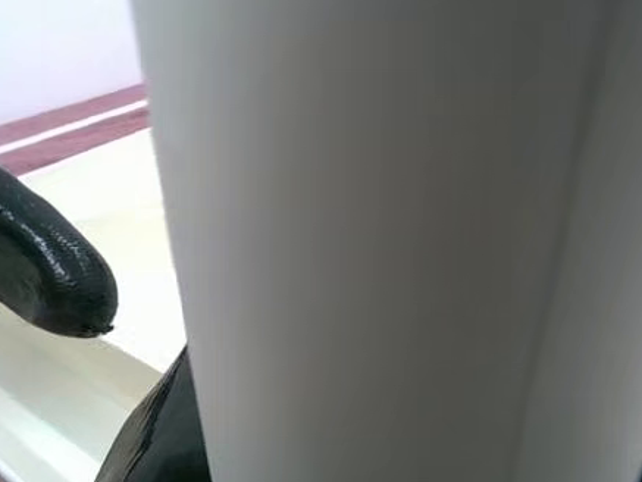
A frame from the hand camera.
<question>i need the depth for the spot at 33,147
Use centimetres. A rough figure will do. Tell me briefly.</question>
<answer>55 cm.</answer>
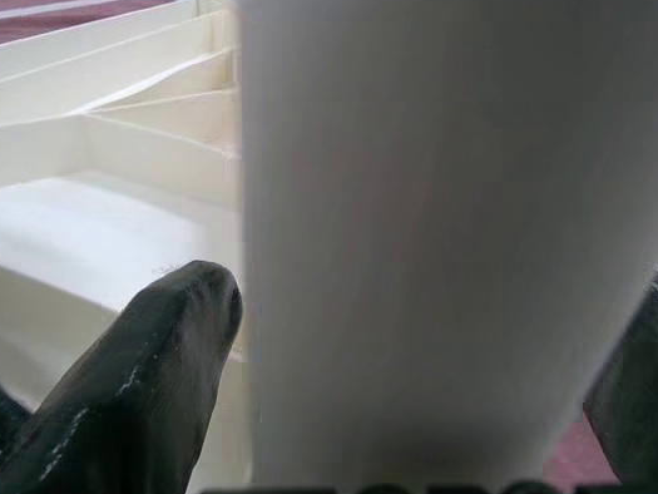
<question>i need the depth for the spot at 141,330
Use centimetres. A rough figure will do. Tell me briefly.</question>
<answer>7 cm.</answer>
